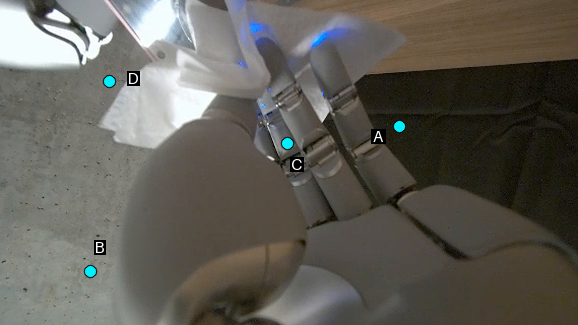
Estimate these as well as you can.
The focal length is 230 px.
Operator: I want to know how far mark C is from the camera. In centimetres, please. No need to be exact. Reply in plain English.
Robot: From the viewpoint of this photo, mark C is 12 centimetres away.
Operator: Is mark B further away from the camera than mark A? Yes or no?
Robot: Yes
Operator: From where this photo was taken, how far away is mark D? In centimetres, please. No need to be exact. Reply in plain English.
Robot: From the lens, mark D is about 66 centimetres away.
